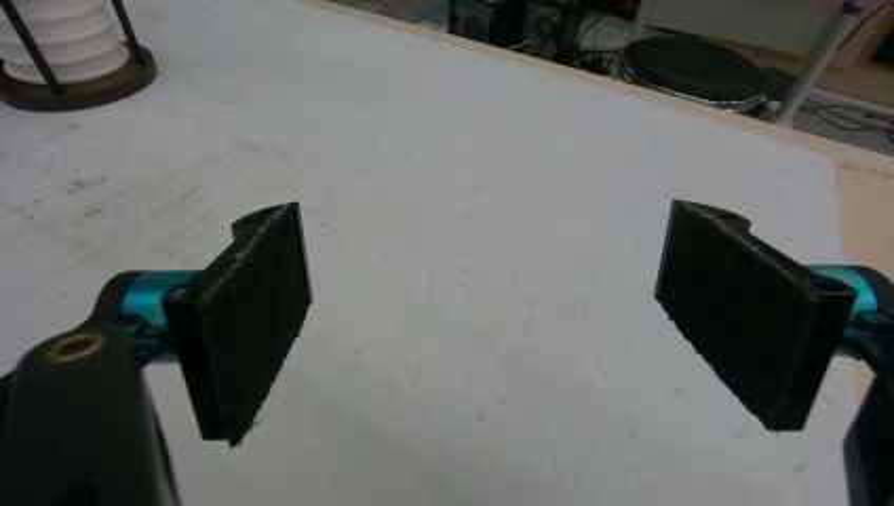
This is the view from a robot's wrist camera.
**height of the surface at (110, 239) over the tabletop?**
0 centimetres.

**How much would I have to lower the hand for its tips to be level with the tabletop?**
9 centimetres.

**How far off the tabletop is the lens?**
17 centimetres.

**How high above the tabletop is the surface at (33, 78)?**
2 centimetres.

